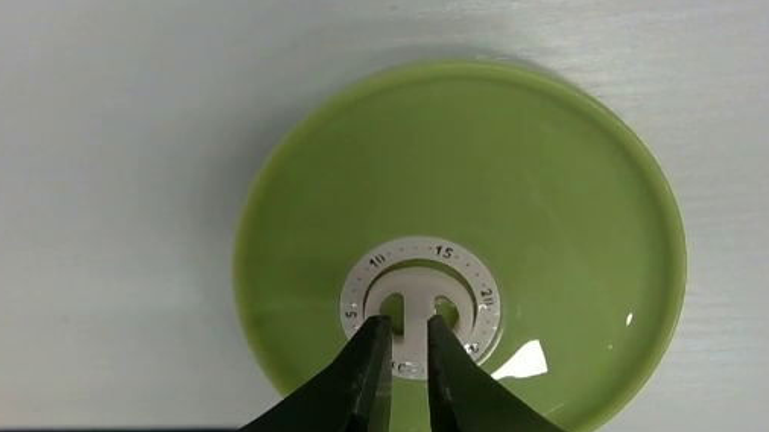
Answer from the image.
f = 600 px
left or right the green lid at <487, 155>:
right
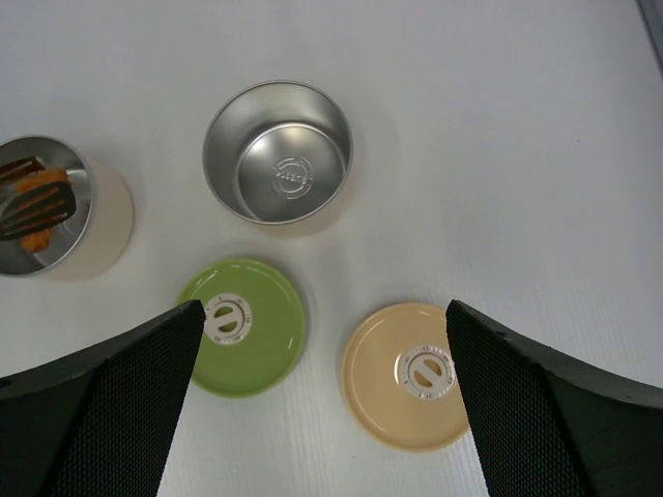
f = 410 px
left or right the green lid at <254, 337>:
left
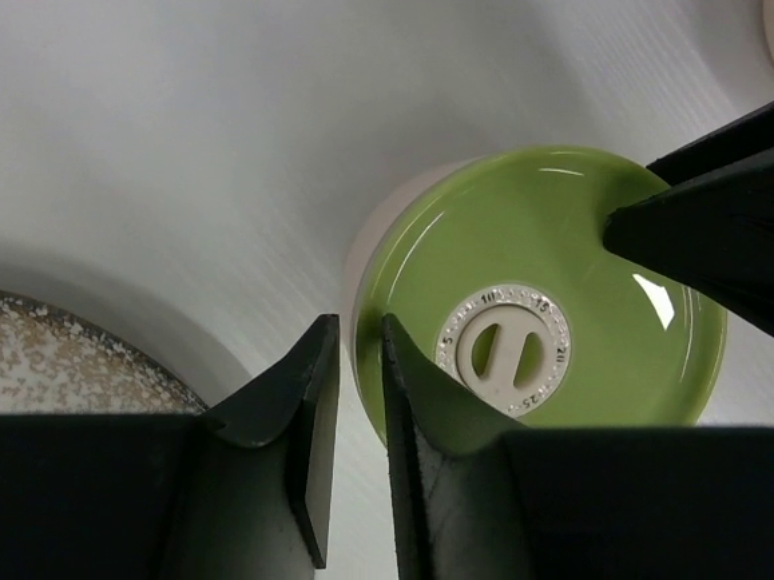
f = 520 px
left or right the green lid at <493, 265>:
right
